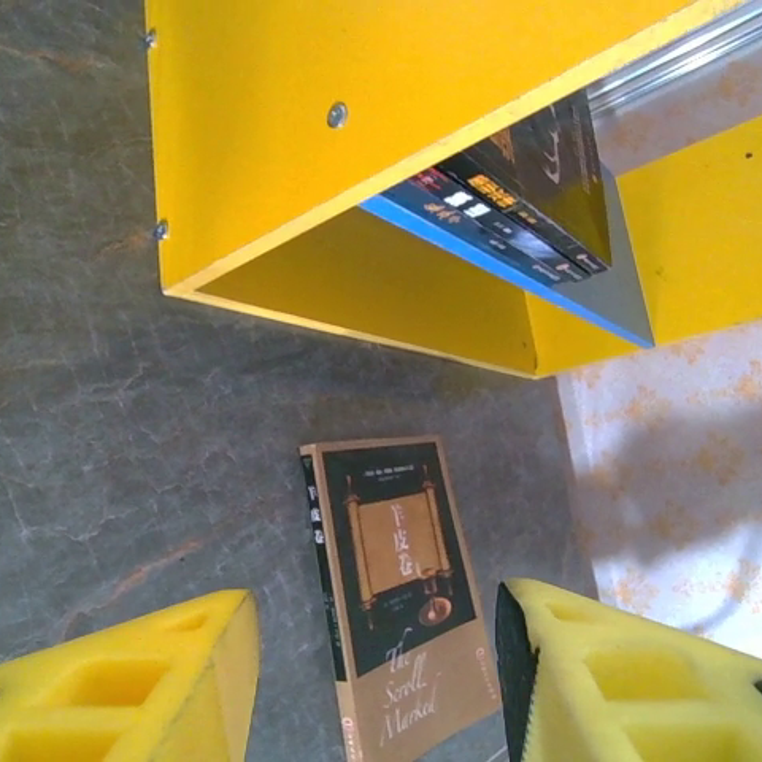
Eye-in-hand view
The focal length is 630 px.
Q1. If this photo were flipped horizontally, which side of the top black book at pixel (x=535, y=167) would the dark paperback at pixel (x=411, y=654) appear on, right or left?
A1. Right

Q2. Taking error as where the robot ended minus where it should be, in image x increasing rightward: if it should be at the dark paperback at pixel (x=411, y=654) but ended at the top black book at pixel (x=535, y=167), is the error positive or negative?
A2. Positive

